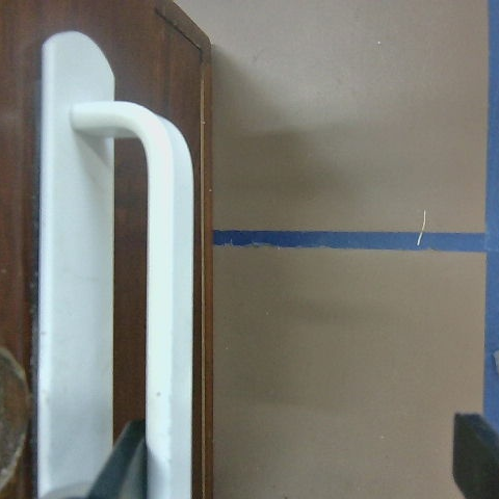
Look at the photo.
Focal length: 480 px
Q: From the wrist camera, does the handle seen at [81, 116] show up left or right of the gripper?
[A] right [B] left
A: [B]
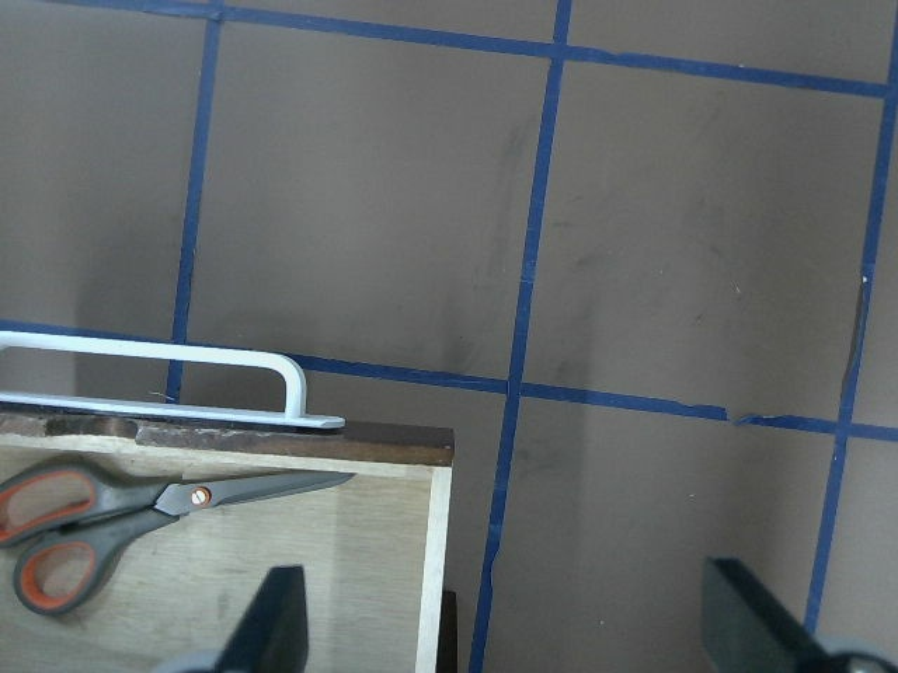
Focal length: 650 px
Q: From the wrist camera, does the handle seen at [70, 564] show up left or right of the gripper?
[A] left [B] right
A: [A]
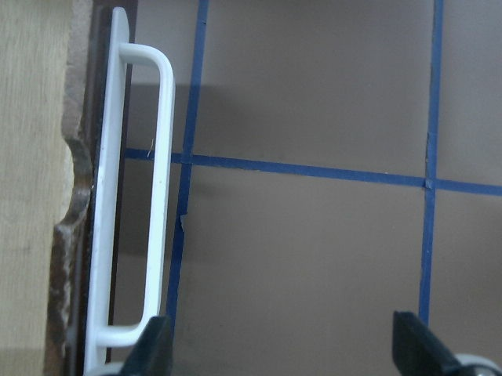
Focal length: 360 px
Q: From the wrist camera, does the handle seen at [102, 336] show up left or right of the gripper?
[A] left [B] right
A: [A]
